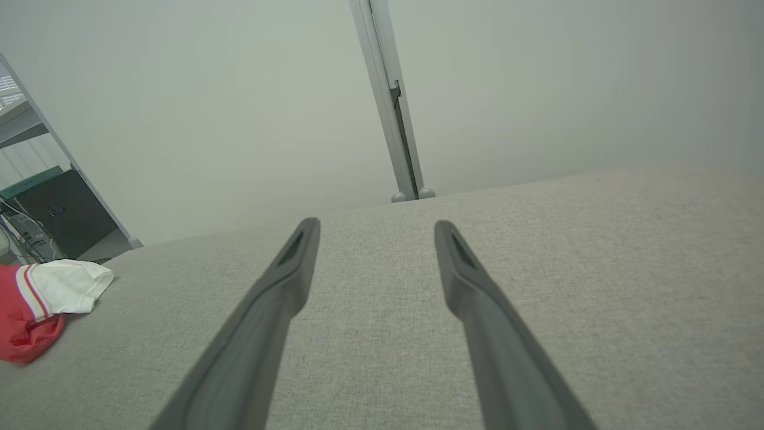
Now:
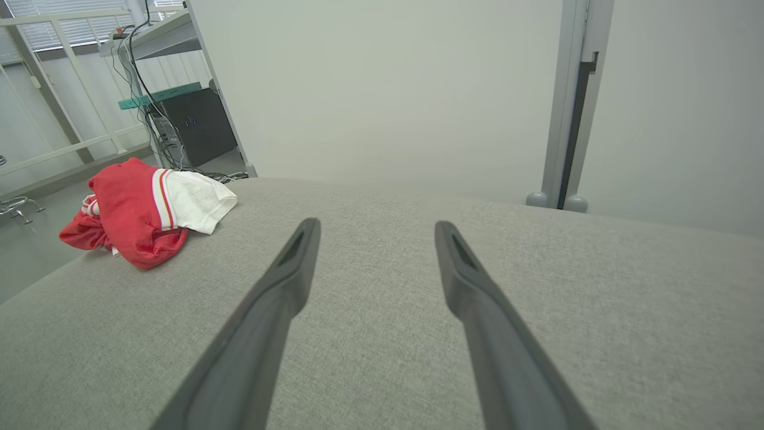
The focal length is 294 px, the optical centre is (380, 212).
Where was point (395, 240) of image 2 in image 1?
[258, 263]
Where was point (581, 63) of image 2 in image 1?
[390, 90]
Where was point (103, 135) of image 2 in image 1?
out of view
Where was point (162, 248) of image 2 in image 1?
[40, 337]
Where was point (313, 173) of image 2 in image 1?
[203, 229]
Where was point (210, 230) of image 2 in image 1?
[89, 309]
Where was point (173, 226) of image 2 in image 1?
[48, 314]
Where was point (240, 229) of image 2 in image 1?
[119, 298]
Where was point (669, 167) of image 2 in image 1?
[474, 150]
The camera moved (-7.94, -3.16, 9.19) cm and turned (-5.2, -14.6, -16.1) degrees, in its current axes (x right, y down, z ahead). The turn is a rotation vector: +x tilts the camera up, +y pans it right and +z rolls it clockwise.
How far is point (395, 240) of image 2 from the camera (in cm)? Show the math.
Same point in image 1: (258, 263)
Lens distortion: small
Corrected for the turn = (258, 263) rotated by (5.2, 14.6, 16.1) degrees = (334, 210)
Disparity in x = 334 - 395 = -61 px
Pixels from centre = 334 - 380 = -46 px
Depth = (focal length × move right - pixels from centre × move ahead) / disparity = (294 × (-7.94) - (-46) × 9.19) / (-61) = (-2334.36 - (-422.74)) / (-61) = -1911.62 / (-61) = 31.3 cm
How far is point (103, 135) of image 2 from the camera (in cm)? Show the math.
Same point in image 1: out of view, so can't triangulate
Depth by eye ≈ 232.1 cm
